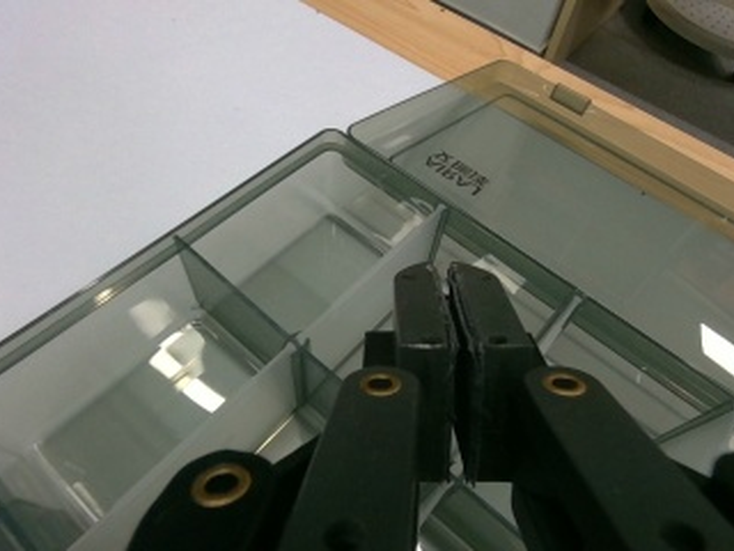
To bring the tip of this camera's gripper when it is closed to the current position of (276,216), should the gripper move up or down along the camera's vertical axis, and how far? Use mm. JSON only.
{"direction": "up", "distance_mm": 26}

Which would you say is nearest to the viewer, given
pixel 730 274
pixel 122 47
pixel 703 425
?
pixel 703 425

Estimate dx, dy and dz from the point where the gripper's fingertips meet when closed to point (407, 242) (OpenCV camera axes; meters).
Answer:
(-0.004, -0.016, 0.033)

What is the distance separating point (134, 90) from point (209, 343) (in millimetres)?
136

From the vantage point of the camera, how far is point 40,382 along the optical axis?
0.430 feet

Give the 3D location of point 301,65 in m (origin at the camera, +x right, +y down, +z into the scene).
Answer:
(-0.032, -0.105, 0.250)

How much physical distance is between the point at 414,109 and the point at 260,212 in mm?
88

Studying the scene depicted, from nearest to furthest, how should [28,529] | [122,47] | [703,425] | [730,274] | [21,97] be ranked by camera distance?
[28,529], [703,425], [730,274], [21,97], [122,47]

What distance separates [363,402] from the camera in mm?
65

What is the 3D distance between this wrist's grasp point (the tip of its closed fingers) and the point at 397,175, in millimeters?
64

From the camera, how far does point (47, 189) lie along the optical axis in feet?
0.647

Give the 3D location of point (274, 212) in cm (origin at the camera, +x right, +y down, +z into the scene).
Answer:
(-3.1, -2.1, 16.8)

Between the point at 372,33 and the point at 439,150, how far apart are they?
0.379ft

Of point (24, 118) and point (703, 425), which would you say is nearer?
point (703, 425)

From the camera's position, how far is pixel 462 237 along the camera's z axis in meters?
0.158

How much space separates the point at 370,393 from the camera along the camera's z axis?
0.221 ft

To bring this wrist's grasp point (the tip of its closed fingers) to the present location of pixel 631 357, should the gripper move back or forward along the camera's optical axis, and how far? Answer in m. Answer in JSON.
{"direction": "forward", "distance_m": 0.027}

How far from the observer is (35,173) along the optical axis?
0.658 ft

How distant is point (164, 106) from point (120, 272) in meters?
0.120

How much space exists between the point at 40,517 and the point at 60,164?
0.146 meters

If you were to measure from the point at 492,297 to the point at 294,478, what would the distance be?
45mm

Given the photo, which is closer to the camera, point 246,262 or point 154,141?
point 246,262

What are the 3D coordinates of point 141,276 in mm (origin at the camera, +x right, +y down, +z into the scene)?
(-61, 0, 139)

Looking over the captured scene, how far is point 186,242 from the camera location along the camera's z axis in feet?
0.459

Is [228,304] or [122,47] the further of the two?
[122,47]

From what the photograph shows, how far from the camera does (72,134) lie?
21.4 cm

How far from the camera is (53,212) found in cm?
19.2
